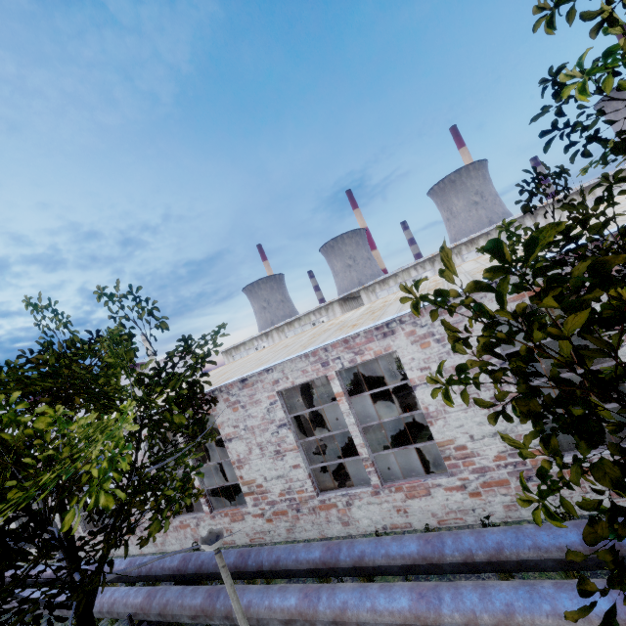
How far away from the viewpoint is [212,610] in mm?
6109

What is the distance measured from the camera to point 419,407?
15633 millimetres

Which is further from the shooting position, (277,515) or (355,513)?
(277,515)

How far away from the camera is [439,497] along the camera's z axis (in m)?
7.39

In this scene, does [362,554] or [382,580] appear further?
[382,580]

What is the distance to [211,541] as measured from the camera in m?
4.34

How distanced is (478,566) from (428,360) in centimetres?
368

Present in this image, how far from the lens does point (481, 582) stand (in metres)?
4.36

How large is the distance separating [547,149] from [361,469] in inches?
443

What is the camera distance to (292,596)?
5461 mm

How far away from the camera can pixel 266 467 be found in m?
9.41

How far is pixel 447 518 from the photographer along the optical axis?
7363 mm

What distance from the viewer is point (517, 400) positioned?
1581mm

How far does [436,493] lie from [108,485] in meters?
6.98

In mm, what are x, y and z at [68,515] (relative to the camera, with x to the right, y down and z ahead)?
(-2560, 2129, 3283)

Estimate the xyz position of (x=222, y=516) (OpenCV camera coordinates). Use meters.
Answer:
(-2.99, 6.75, 10.36)

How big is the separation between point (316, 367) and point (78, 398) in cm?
538

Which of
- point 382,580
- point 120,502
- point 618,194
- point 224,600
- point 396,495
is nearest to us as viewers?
point 618,194

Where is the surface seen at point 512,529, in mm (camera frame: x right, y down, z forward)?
(3160, 3439, 4969)

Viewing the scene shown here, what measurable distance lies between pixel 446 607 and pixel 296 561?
3.27 metres

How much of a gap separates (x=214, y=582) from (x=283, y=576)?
12.1 feet

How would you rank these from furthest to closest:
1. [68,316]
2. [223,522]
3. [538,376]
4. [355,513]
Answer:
[223,522]
[355,513]
[68,316]
[538,376]
